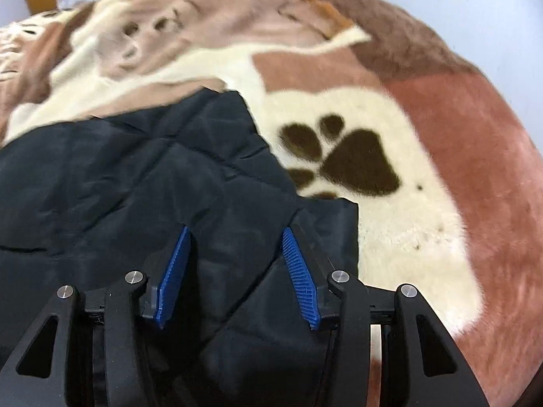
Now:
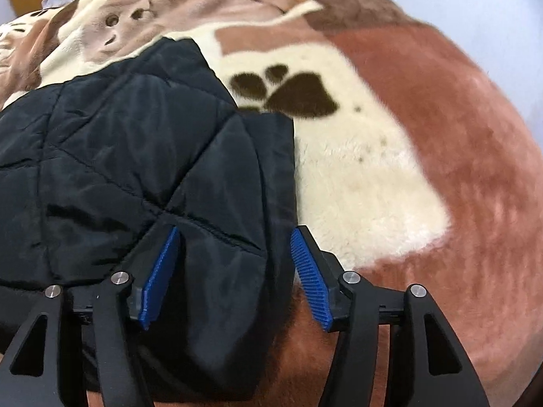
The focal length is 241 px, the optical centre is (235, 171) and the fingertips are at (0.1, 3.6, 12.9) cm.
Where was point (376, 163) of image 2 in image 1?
[431, 251]
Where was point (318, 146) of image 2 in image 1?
[379, 232]
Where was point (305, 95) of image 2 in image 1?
[365, 162]
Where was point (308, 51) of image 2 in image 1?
[364, 99]
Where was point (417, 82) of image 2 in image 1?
[475, 152]
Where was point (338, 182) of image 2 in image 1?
[394, 272]
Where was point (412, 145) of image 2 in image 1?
[464, 230]
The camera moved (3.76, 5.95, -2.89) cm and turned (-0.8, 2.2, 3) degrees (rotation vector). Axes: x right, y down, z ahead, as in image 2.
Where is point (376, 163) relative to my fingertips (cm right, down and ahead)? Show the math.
Match in image 1: (431, 251)
Lens distortion: too large to triangulate
Estimated depth ≈ 16.7 cm
Right of the camera ≈ 11.2 cm
Down from the camera ≈ -0.7 cm
From the fingertips = (right, down, depth) − fingertips = (11.2, -0.7, 16.7) − (0.1, 3.6, 12.9) = (11.1, -4.3, 3.8) cm
Between the fingers? no
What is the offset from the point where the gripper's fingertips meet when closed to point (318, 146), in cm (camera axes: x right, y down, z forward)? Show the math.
Match in image 1: (379, 232)
Lens distortion: too large to triangulate
Estimated depth ≈ 19.0 cm
Right of the camera ≈ 6.9 cm
Down from the camera ≈ -2.1 cm
From the fingertips = (right, down, depth) − fingertips = (6.9, -2.1, 19.0) − (0.1, 3.6, 12.9) = (6.8, -5.7, 6.1) cm
Between the fingers? no
